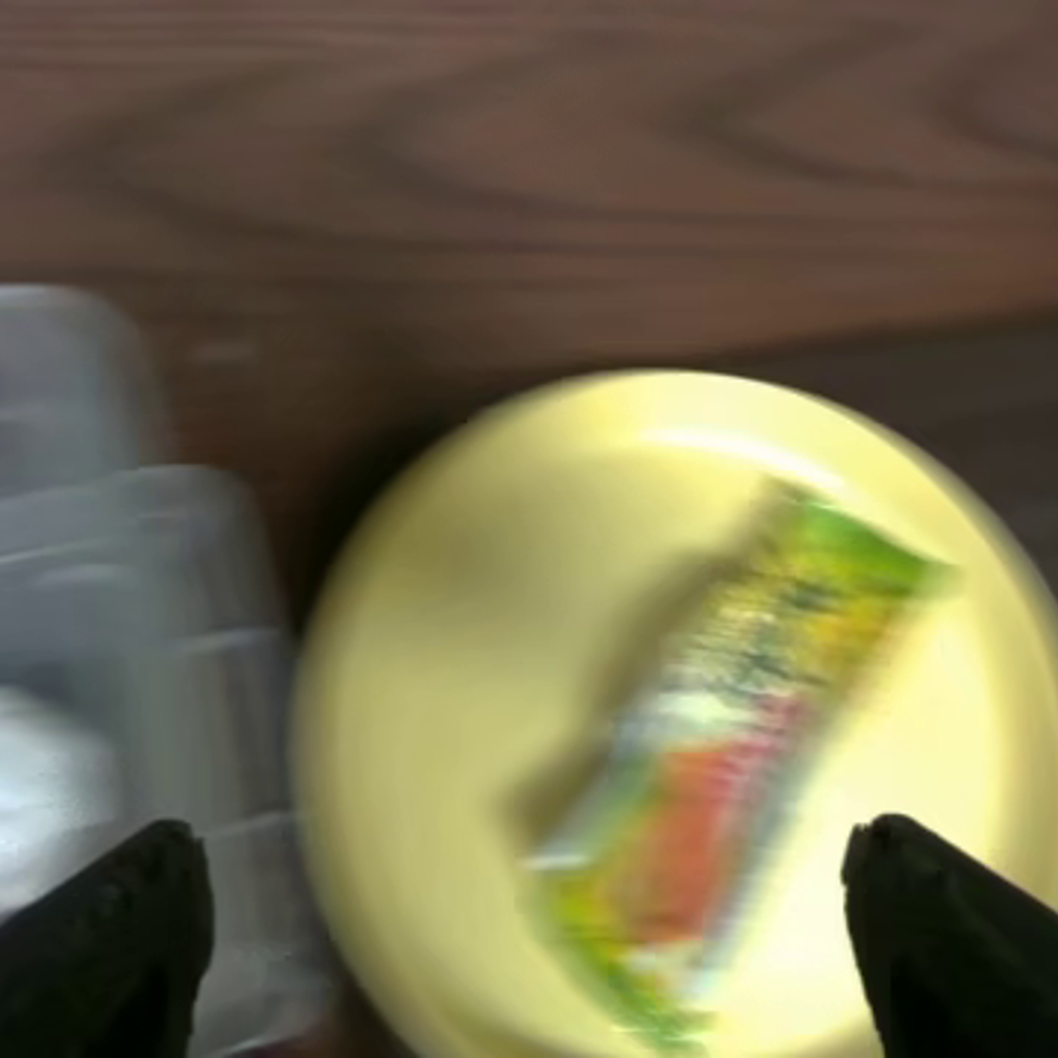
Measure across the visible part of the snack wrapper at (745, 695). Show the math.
Physical span ≈ 13.3 cm
Edge pixels: (598, 988), (837, 513)
Span in pixels = √((837 - 598)² + (988 - 513)²) = 532 px
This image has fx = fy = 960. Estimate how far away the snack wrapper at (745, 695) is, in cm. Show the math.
Depth = focal length · physical span / span in pixels = 960 · 13.3 / 532 = 24.0 cm
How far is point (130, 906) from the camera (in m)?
0.080
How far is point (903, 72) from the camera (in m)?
0.333
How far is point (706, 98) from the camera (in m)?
0.320
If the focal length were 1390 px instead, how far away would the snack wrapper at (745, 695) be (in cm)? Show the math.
Depth = focal length · physical span / span in pixels = 1390 · 13.3 / 532 = 34.8 cm
